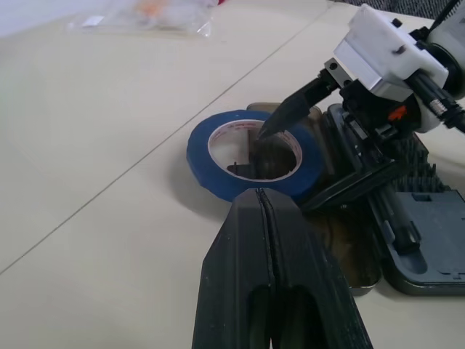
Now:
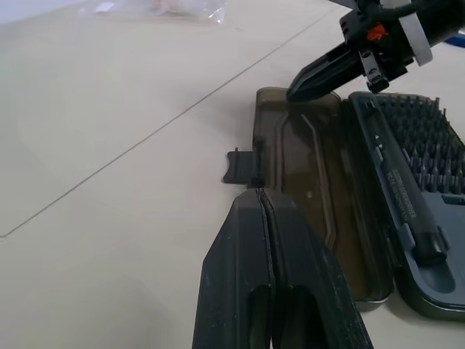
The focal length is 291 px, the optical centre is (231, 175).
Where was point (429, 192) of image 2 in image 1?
[402, 192]
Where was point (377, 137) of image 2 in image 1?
[356, 146]
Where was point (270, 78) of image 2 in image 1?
[257, 93]
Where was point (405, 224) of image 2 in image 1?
[385, 221]
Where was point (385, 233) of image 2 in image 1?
[370, 229]
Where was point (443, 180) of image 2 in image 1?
[412, 181]
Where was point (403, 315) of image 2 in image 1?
[389, 296]
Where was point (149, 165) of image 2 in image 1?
[158, 182]
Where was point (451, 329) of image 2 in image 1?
[426, 302]
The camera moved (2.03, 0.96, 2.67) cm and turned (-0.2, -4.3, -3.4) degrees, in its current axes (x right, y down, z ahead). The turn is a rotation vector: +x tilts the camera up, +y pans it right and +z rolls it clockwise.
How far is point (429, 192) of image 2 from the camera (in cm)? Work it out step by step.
In image 1: (402, 192)
Lens distortion: small
Corrected for the turn = (402, 192) rotated by (0.2, 4.3, 3.4) degrees = (431, 203)
Disparity in y = 203 - 192 = 11 px
Pixels from centre = 203 - 175 = 28 px
Depth = (focal length · move down - pixels from centre · move ahead) / disparity = (291 · 0.96 - 28 · 2.67) / 11 = (279.36 - 74.76) / 11 = 204.6 / 11 = 18.6 cm
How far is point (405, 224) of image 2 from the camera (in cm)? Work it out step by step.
In image 1: (385, 221)
Lens distortion: small
Corrected for the turn = (385, 221) rotated by (0.2, 4.3, 3.4) degrees = (411, 232)
Disparity in y = 232 - 224 = 8 px, too small to triangulate
Estimated depth ≈ 16.2 cm
